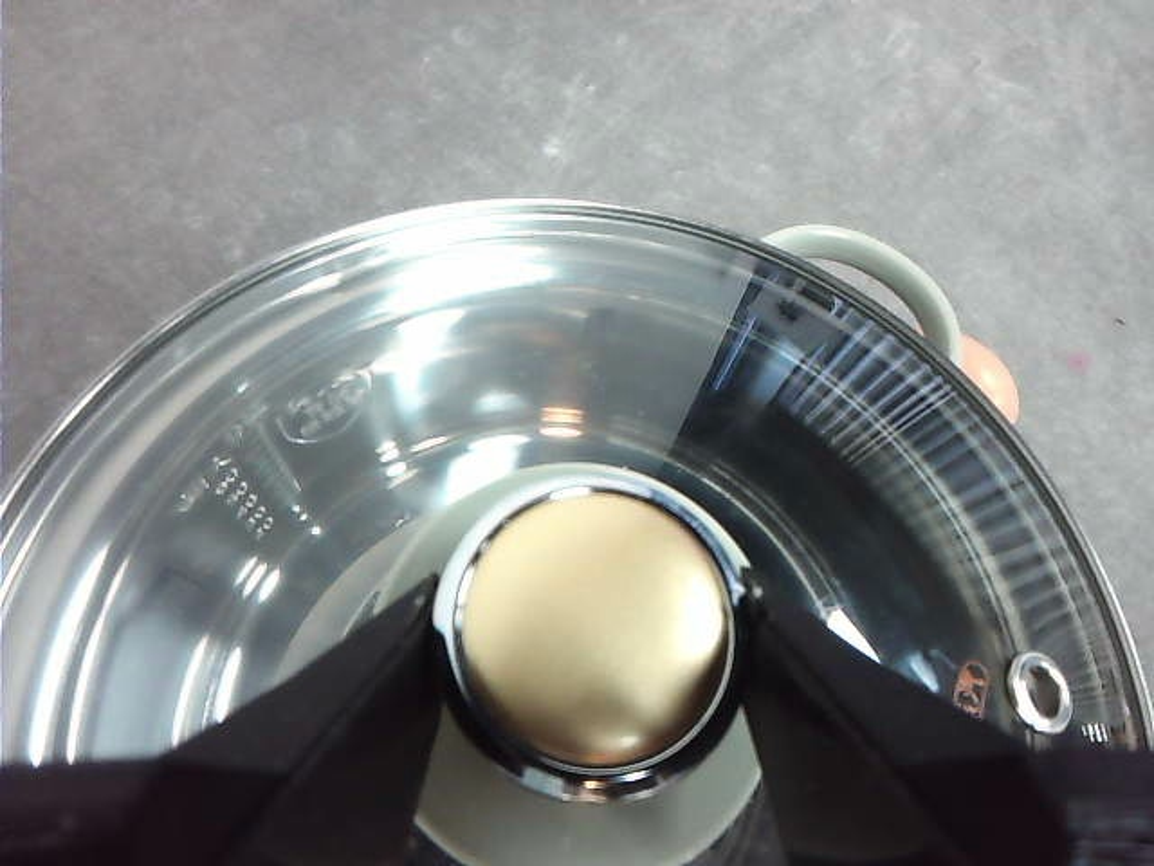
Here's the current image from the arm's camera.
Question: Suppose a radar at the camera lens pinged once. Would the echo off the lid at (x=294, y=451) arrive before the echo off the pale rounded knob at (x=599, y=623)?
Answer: no

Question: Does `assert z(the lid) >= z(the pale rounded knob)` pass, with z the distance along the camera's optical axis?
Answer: yes

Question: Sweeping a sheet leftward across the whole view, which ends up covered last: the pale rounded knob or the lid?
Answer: the lid

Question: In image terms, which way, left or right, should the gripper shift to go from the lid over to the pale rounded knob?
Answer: right

